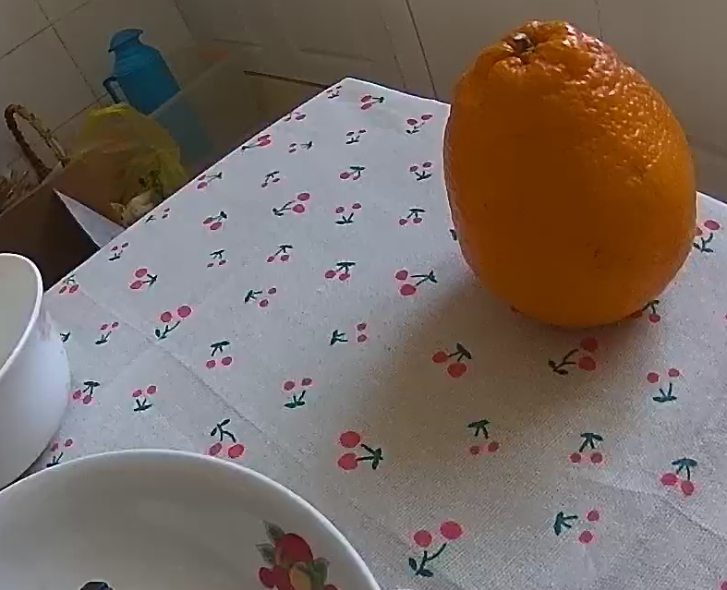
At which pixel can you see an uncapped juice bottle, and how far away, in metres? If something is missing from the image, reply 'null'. null
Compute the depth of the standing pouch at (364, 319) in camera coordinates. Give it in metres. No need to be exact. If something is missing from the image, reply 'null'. null
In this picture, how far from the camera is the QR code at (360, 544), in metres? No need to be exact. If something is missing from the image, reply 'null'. null
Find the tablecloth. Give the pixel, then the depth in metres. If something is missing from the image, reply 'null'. (504, 401), 0.21 m
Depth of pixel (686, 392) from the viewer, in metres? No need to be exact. 0.19
